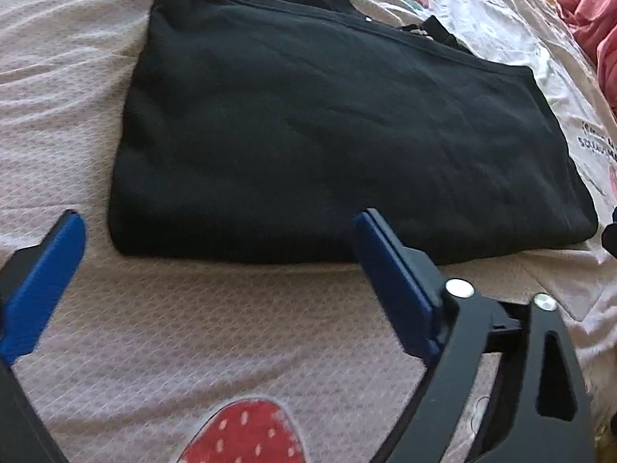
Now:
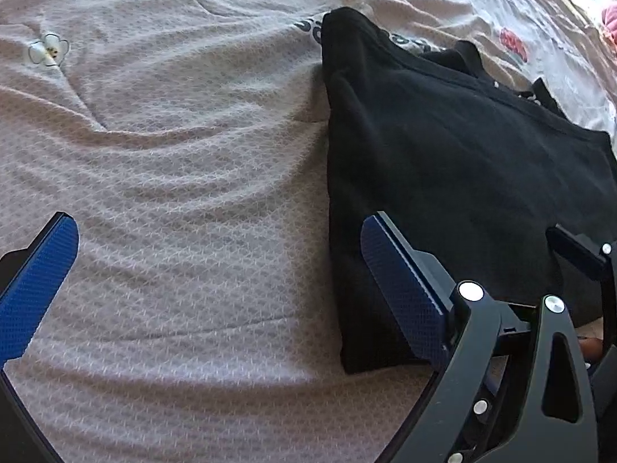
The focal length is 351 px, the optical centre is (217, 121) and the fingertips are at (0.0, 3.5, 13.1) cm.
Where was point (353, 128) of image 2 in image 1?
[159, 50]
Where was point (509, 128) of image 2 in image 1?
[369, 52]
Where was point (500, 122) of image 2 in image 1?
[356, 46]
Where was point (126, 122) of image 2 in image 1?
out of view
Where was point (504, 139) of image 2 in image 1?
[357, 60]
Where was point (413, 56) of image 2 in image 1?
out of view
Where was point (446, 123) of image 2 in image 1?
[272, 44]
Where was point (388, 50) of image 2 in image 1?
out of view
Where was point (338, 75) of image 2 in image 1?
[153, 12]
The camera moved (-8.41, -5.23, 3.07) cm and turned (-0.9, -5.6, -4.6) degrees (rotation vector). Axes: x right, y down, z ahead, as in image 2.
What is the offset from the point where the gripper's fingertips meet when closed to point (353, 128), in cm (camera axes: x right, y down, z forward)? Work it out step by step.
Same point in image 1: (159, 50)
Lens distortion: small
With the camera's turn undone = (159, 50) rotated by (0.9, 5.6, 4.6) degrees = (200, 42)
Shift in x = 200 - 353 = -153 px
Pixels from centre = 200 - 217 = -17 px
Depth = (focal length · move right - pixels from centre · move ahead) / shift = (351 · (-8.41) - (-17) · 3.07) / (-153) = (-2951.91 - (-52.19)) / (-153) = -2899.72 / (-153) = 19.0 cm
Right of the camera ≈ 7.8 cm
Down from the camera ≈ 0.4 cm
Offset = (right, down, depth) - fingertips = (7.8, 0.4, 19.0) - (0.0, 3.5, 13.1) = (7.8, -3.1, 5.9) cm
Is that point where the fingertips would close? no
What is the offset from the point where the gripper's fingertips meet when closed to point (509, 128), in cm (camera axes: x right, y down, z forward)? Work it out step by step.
Same point in image 1: (369, 52)
Lens distortion: too large to triangulate
Depth by eye ≈ 21.3 cm
Right of the camera ≈ 23.9 cm
Down from the camera ≈ 0.6 cm
Offset = (right, down, depth) - fingertips = (23.9, 0.6, 21.3) - (0.0, 3.5, 13.1) = (23.9, -2.9, 8.2) cm
Is that point where the fingertips would close? no
